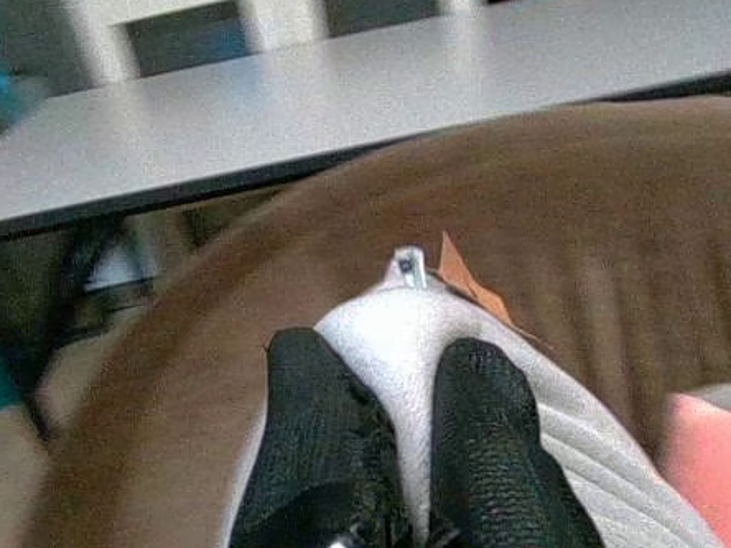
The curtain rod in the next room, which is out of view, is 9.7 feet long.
Query: Is the surface at (623,369) out past 0.4 m from the camera?
Result: yes
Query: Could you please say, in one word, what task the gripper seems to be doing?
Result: Grasping
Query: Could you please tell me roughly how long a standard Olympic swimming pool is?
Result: About 50 metres
Query: The surface at (582,301) vs the surface at (137,517): is the first one nearer the camera?
Result: no
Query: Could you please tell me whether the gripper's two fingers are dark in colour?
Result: Yes, both of the gripper's fingers are dark.
Query: Give me the range from the camera to the spot at (420,348). Use metres.
Result: about 0.083 m
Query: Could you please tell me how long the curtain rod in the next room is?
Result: 9.7 feet
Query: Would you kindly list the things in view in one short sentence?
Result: In view are two dark gripper fingers, a white fabric-like item, a brown surface, a pale tabletop, a pointed orange-brown piece and something pink at the right edge.
